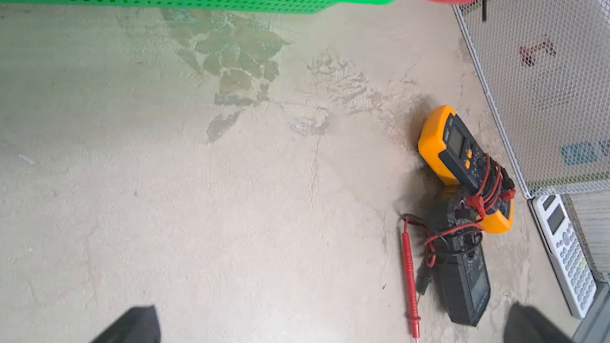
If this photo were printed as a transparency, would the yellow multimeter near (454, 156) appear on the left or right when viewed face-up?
Right.
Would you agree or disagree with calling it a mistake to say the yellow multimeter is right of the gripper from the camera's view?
Disagree.
